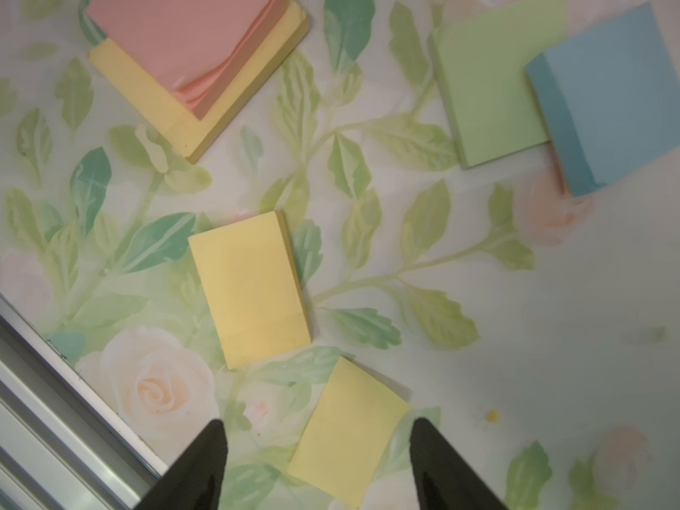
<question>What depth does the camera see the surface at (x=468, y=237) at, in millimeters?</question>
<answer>The depth of the surface at (x=468, y=237) is 188 mm.</answer>
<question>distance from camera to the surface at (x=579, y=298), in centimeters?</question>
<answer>The distance from the camera to the surface at (x=579, y=298) is 19.5 cm.</answer>
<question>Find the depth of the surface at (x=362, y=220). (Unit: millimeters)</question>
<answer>Along the camera's viewing axis, the surface at (x=362, y=220) is 183 mm out.</answer>
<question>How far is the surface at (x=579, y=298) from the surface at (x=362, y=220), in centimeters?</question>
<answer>As the crow flies, the surface at (x=579, y=298) to the surface at (x=362, y=220) is 14.7 cm.</answer>
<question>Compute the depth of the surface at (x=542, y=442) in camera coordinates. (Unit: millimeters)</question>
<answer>The z-distance from the camera to the surface at (x=542, y=442) is 194 mm.</answer>
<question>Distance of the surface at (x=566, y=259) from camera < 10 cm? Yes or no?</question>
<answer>no</answer>
